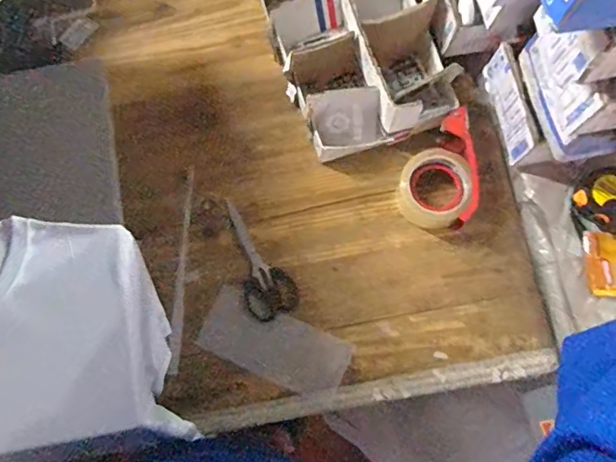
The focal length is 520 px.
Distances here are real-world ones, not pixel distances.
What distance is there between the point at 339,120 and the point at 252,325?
31.3 centimetres

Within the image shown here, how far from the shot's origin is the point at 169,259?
73.6 centimetres

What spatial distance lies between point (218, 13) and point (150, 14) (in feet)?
0.373

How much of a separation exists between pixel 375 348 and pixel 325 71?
0.416m

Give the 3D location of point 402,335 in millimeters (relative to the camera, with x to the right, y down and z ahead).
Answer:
(127, 141, 699)

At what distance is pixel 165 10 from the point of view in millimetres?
860

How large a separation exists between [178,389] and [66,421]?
150 millimetres

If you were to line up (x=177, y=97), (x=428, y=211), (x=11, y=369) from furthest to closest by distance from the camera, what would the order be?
(x=177, y=97), (x=428, y=211), (x=11, y=369)

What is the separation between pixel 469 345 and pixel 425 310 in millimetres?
73

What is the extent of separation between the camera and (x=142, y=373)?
609 mm

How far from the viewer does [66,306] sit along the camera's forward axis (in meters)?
0.601

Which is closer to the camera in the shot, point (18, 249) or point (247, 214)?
point (18, 249)

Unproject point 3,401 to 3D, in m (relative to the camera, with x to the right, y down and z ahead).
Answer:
(-0.345, 0.193, 0.581)

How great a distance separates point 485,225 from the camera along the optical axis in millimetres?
742

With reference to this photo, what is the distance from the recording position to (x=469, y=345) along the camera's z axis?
2.289ft

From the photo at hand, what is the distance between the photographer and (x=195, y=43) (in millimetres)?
840

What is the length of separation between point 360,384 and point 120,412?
30.5cm

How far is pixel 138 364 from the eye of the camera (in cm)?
60.6

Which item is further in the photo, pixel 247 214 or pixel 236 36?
pixel 236 36

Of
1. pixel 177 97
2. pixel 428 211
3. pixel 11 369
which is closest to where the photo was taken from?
pixel 11 369

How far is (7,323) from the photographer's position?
1.945ft

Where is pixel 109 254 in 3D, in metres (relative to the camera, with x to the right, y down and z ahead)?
(-0.234, 0.028, 0.603)
